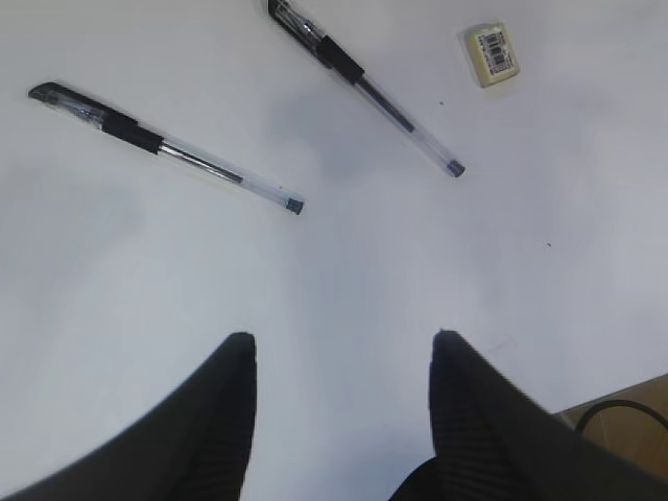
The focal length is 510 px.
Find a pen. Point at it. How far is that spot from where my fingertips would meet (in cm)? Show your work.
Where the fingertips would meet: pixel (344, 368), depth ~ 12.0 cm
Pen: pixel (56, 96), depth ~ 26.6 cm
Ahead = object depth - fingertip depth = 26.6 - 12.0 = 14.6 cm
Right of the fingertips ~ -14.5 cm
Down from the fingertips ~ -10.2 cm
Straight-line distance = sqrt(ahead**2 + right**2 + down**2) = sqrt(14.6**2 + (-14.5)**2 + (-10.2)**2) = 23.0 cm
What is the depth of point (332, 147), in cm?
29.9
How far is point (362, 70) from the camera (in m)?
0.294
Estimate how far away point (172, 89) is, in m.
0.281
